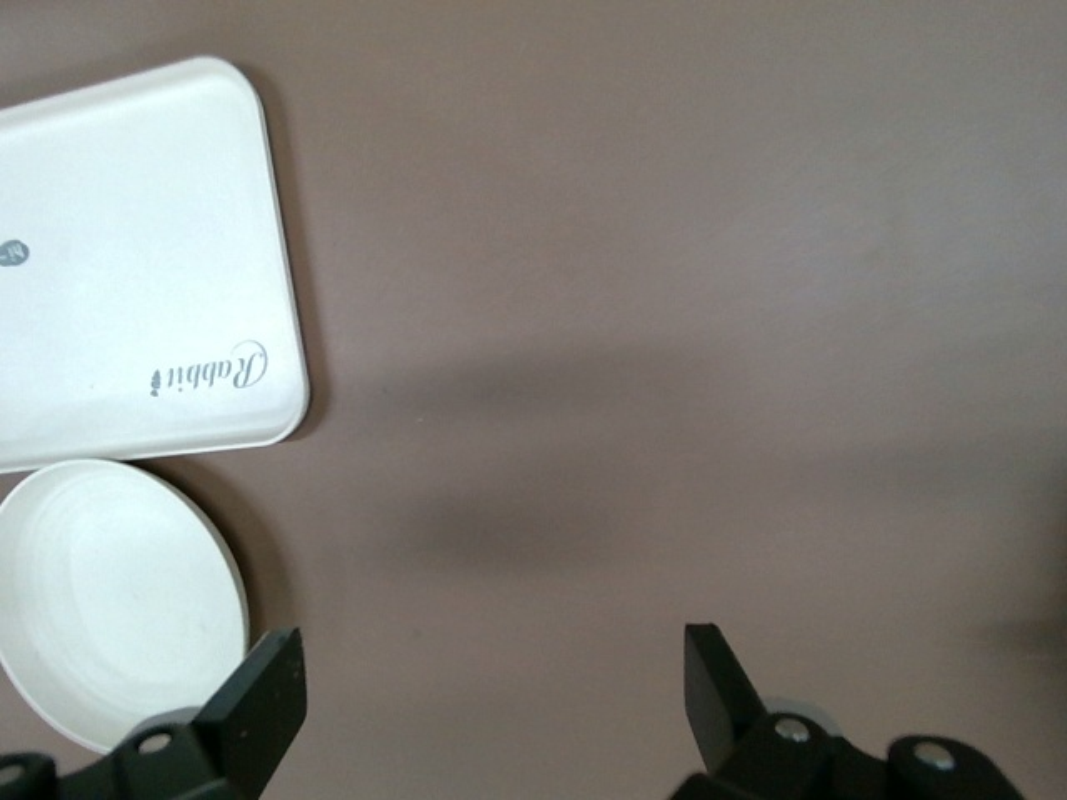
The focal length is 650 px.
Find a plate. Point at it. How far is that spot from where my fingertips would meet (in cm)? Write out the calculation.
Where the fingertips would meet: at (495, 637), depth ≈ 16.4 cm
Plate: at (124, 609), depth ≈ 42.9 cm
Ahead = object depth - fingertip depth = 42.9 - 16.4 = 26.5 cm
Right of the fingertips ≈ -26.7 cm
Down from the fingertips ≈ 7.9 cm
Distance = sqrt(ahead^2 + right^2 + down^2) = sqrt(26.5^2 + (-26.7)^2 + 7.9^2) = 38.4 cm
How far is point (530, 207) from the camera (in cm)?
33.6
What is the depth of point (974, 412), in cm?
30.2
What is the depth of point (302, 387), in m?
0.37
